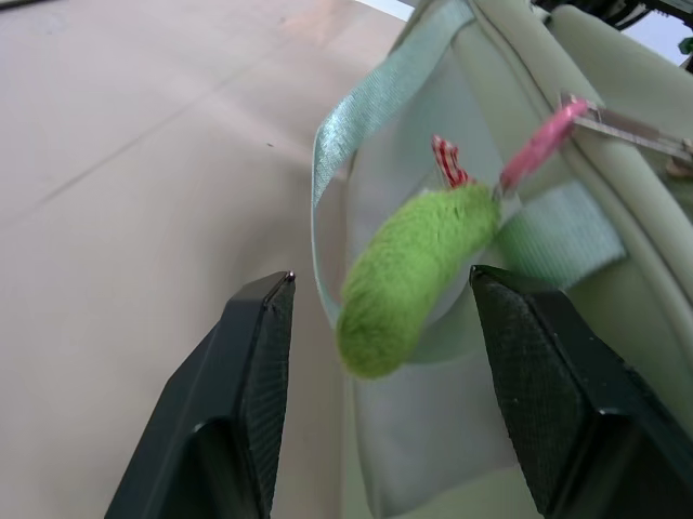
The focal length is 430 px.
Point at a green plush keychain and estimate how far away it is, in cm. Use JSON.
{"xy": [418, 277], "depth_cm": 8.2}
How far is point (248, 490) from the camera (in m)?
0.07
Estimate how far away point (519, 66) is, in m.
0.11
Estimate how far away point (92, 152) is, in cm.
25.6
